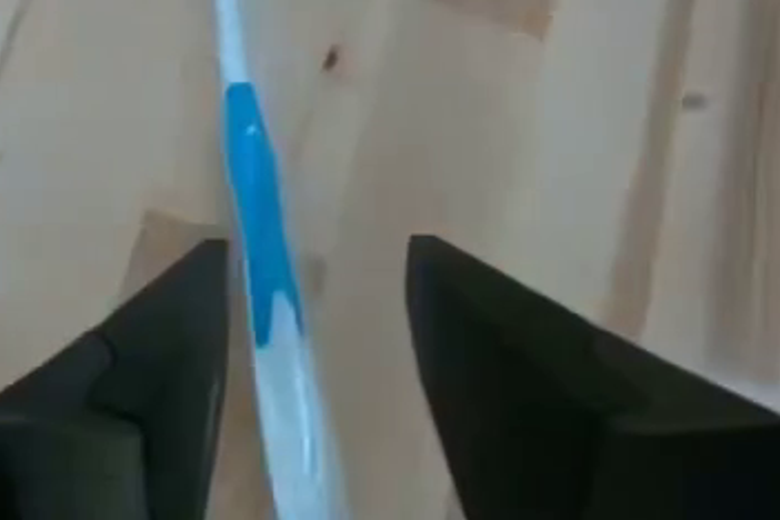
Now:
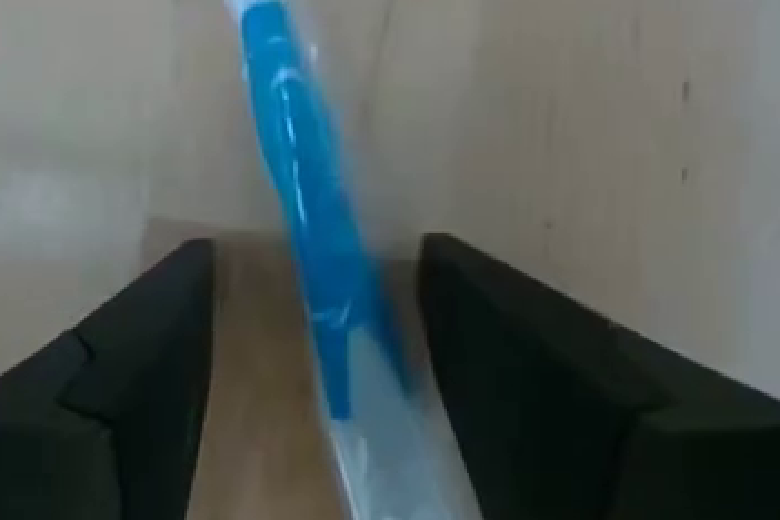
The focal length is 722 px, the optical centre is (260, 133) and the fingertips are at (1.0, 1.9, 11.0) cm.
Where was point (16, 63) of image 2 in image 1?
[68, 95]
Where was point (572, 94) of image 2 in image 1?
[418, 168]
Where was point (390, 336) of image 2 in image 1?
[295, 299]
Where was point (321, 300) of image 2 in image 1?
[253, 271]
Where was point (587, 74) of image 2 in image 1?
[428, 157]
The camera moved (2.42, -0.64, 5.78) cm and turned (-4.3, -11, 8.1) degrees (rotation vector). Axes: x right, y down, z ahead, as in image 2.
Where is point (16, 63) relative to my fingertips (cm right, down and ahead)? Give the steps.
Match in image 1: (68, 95)
Lens distortion: small
Corrected for the turn = (68, 95) rotated by (4.3, 11, -8.1) degrees = (203, 60)
Shift in x = 203 - 16 = 187 px
Pixels from centre = 203 - 260 = -57 px
Depth = (focal length · move right - pixels from centre · move ahead) / shift = (722 · 2.42 - (-57) · 5.78) / 187 = (1747.24 - (-329.46)) / 187 = 2076.7 / 187 = 11.1 cm
Right of the camera = (x - centre x) · depth / focal length = (16 - 260) · 11.1 / 722 = -3.8 cm
Down from the camera = (y - centre y) · depth / focal length = (63 - 133) · 11.1 / 722 = -1.1 cm
Offset = (right, down, depth) - fingertips = (-3.8, -1.1, 11.1) - (1.0, 1.9, 11.0) = (-4.8, -3.0, 0.1) cm
Would the fingertips close on that exact spot? no
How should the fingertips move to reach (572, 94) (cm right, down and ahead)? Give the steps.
Match in image 1: (418, 168)
Lens distortion: small
Corrected for the turn = (418, 168) rotated by (4.3, 11, -8.1) degrees = (571, 80)
Shift in y = 80 - 94 = -14 px
Pixels from centre = 80 - 133 = -53 px
Depth = (focal length · move down - pixels from centre · move ahead) / shift = (722 · (-0.64) - (-53) · 5.78) / (-14) = (-462.08 - (-306.34)) / (-14) = -155.74 / (-14) = 11.1 cm
Right of the camera = (x - centre x) · depth / focal length = (572 - 260) · 11.1 / 722 = 4.8 cm
Down from the camera = (y - centre y) · depth / focal length = (94 - 133) · 11.1 / 722 = -0.6 cm
Offset = (right, down, depth) - fingertips = (4.8, -0.6, 11.1) - (1.0, 1.9, 11.0) = (3.8, -2.5, 0.1) cm
Would the fingertips close on that exact spot? no
